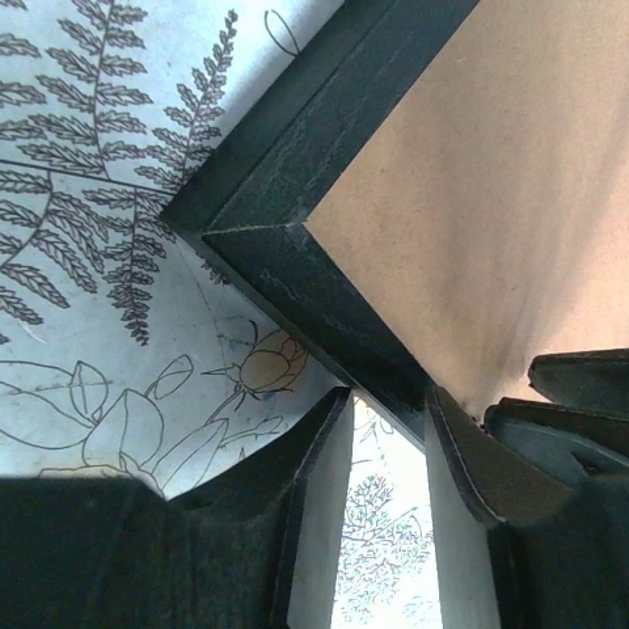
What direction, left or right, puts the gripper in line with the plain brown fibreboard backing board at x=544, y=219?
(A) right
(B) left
A
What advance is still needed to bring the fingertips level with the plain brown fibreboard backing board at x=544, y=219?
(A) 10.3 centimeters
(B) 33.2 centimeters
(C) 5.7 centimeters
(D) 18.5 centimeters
C
